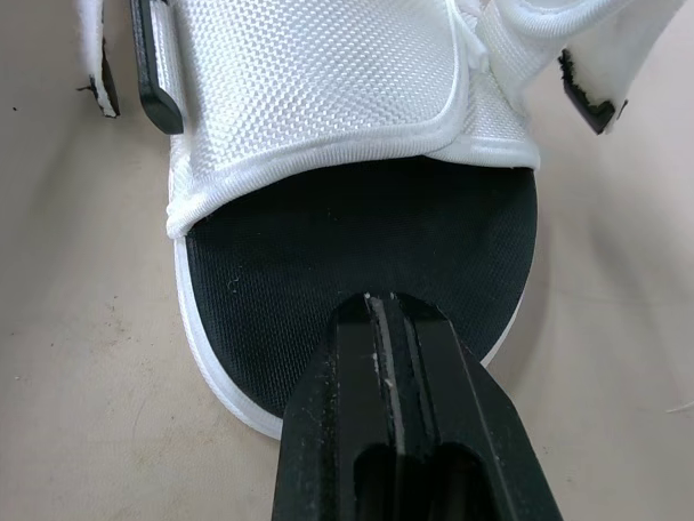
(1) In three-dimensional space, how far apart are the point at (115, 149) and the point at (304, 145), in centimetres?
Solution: approx. 7.2 cm
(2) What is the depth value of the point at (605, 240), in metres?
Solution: approx. 0.137 m
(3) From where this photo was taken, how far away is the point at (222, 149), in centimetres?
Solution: approx. 8.6 cm
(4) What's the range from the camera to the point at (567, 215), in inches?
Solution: approx. 5.5 in
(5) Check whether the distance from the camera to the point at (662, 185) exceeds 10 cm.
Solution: yes
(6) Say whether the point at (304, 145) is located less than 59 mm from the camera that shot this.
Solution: no
